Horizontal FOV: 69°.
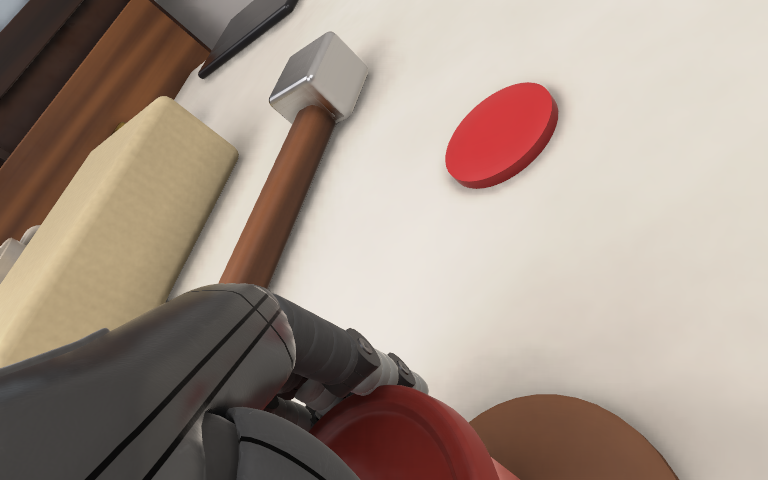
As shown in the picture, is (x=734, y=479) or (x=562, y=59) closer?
(x=734, y=479)

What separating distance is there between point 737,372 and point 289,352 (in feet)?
0.40

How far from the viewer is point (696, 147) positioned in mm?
196

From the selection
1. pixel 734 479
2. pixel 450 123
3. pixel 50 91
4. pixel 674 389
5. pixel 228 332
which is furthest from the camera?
pixel 50 91

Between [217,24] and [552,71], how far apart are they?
97.5 centimetres

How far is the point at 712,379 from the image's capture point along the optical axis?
15.3cm

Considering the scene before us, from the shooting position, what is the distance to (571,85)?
261 mm

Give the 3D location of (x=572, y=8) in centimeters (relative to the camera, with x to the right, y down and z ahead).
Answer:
(9.9, -12.2, 29.5)

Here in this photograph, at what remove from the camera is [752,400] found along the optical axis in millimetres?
144

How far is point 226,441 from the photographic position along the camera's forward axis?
0.241 feet

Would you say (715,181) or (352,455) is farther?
(715,181)

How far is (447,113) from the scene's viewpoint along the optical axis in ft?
1.06

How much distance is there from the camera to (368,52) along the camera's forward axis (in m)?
0.46

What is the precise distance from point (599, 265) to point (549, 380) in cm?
4.5

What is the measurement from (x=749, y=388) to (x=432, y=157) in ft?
0.64

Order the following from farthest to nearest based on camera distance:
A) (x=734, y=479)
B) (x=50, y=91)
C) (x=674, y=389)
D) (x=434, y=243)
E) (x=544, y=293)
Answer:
(x=50, y=91) → (x=434, y=243) → (x=544, y=293) → (x=674, y=389) → (x=734, y=479)

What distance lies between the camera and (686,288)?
17.1 centimetres

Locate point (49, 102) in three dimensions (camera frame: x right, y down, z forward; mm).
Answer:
(-499, -205, 836)

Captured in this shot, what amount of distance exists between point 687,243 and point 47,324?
0.40 metres

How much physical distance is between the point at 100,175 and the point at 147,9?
2.035 ft

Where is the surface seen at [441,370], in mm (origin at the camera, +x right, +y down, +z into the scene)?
(23, 51, 220)

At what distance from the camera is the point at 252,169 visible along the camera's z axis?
49.8 centimetres

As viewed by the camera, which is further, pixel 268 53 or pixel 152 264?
pixel 268 53
